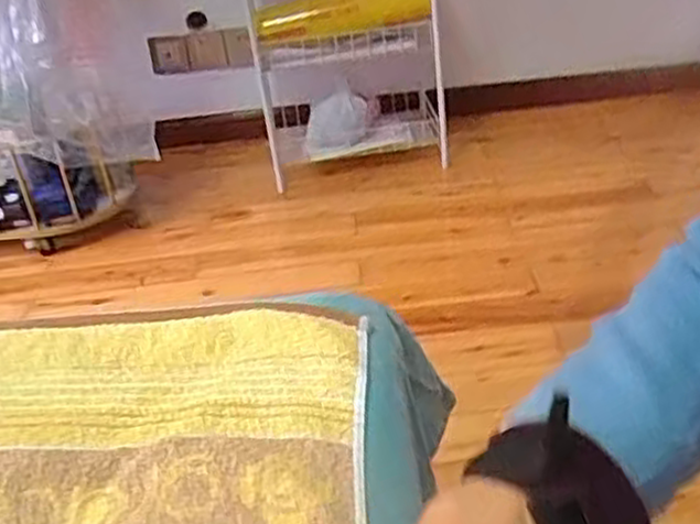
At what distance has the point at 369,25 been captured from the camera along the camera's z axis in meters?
1.709

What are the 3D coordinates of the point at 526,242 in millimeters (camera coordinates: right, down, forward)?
(338, -37, 1614)

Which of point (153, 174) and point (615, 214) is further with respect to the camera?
point (153, 174)

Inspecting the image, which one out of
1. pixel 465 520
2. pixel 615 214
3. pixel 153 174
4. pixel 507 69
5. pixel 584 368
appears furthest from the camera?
pixel 507 69

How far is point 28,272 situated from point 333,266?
1.916ft

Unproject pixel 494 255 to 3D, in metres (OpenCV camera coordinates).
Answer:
(0.270, -0.012, 1.577)

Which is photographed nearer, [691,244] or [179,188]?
[691,244]

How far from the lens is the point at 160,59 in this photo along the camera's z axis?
193.7 centimetres

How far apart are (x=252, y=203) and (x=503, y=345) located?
72.3cm

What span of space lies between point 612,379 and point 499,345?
3.119 feet

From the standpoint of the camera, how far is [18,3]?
134.5cm

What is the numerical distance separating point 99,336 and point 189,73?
1.460 meters

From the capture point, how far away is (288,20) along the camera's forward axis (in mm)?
1670

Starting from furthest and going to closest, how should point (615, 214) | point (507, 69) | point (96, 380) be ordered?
point (507, 69) → point (615, 214) → point (96, 380)

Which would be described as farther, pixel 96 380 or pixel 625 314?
pixel 96 380

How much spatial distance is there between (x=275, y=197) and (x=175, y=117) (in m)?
0.352

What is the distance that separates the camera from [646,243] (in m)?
1.598

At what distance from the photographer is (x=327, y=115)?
184.4 centimetres

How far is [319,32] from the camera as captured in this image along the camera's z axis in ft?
5.554

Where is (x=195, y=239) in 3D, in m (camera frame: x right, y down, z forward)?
(-0.308, -0.045, 1.739)

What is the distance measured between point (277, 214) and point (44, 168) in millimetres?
446

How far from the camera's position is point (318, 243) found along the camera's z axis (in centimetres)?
168.6

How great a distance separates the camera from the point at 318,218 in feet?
5.738
